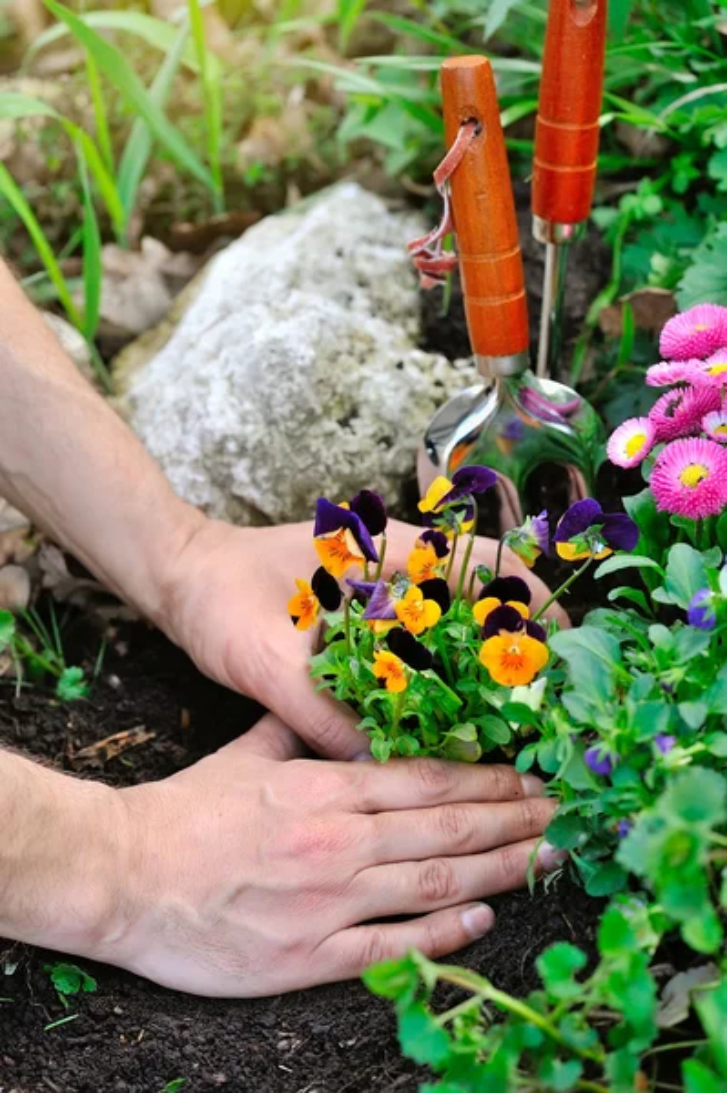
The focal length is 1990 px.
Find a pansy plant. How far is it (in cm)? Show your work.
Pixel: (434, 620)
Endpoints: (339, 696), (594, 503)
Span in pixels = √((594 − 339)² + (696 − 503)²) = 320 px
Actual span ≈ 12.5 cm
Depth = focal length × actual span / span in pixels = 1990 × 12.5 / 320 = 77.7 cm
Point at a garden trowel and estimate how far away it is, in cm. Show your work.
Pixel: (500, 326)
Endpoints: (463, 57), (522, 520)
Span in pixels = √((522 − 463)² + (520 − 57)²) = 467 px
Actual span ≈ 19.9 cm
Depth = focal length × actual span / span in pixels = 1990 × 19.9 / 467 = 84.8 cm
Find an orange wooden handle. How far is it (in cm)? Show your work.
Pixel: (485, 214)
Endpoints: (467, 57), (503, 356)
Span in pixels = √((503 − 467)² + (356 − 57)²) = 301 px
Actual span ≈ 12.2 cm
Depth = focal length × actual span / span in pixels = 1990 × 12.2 / 301 = 80.7 cm
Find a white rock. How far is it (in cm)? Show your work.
Pixel: (297, 367)
Endpoints: (195, 501), (407, 214)
Span in pixels = √((407 − 195)² + (501 − 214)²) = 357 px
Actual span ≈ 17.5 cm
Depth = focal length × actual span / span in pixels = 1990 × 17.5 / 357 = 97.5 cm
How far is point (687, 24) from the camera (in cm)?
98.1
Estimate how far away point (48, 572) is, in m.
1.00
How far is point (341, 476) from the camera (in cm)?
95.6
